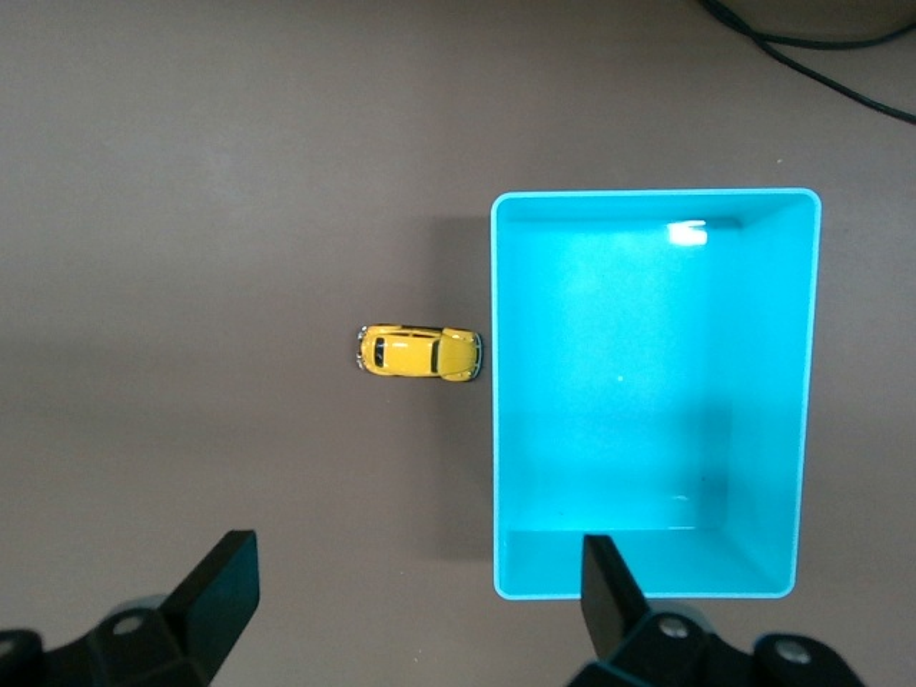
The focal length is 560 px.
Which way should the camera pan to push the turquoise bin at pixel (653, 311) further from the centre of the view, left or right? left
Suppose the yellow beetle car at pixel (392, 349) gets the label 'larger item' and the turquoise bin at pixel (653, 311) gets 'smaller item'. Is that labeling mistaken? yes
